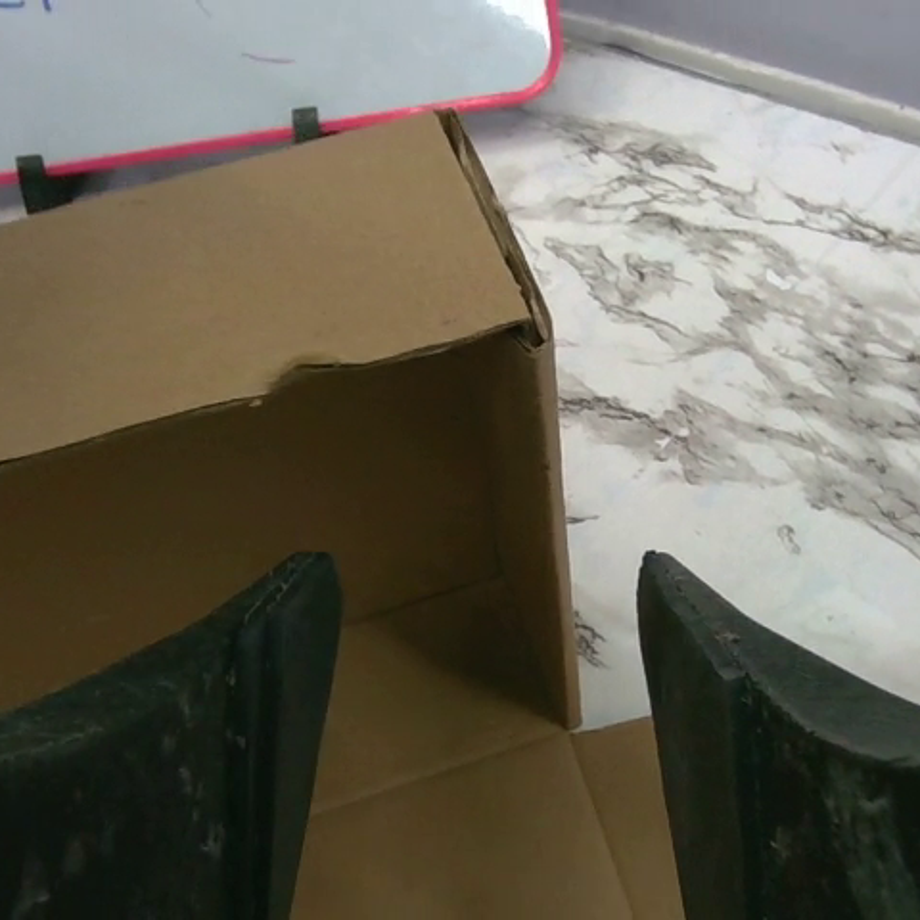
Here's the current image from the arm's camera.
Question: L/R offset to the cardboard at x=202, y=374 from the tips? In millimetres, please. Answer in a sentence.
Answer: The off-center distance of the cardboard at x=202, y=374 from the gripper centerline is 38 millimetres left.

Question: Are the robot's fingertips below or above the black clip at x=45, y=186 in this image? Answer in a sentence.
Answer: The robot's fingertips appear below the black clip at x=45, y=186 in the image.

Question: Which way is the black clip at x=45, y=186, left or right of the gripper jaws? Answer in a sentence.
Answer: Relative to the end effector, the black clip at x=45, y=186 falls on the left.

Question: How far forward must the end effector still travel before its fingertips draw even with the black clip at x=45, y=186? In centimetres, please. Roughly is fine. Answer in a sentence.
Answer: Along the tool axis, the black clip at x=45, y=186 sits beyond the tool tip by 32 centimetres.

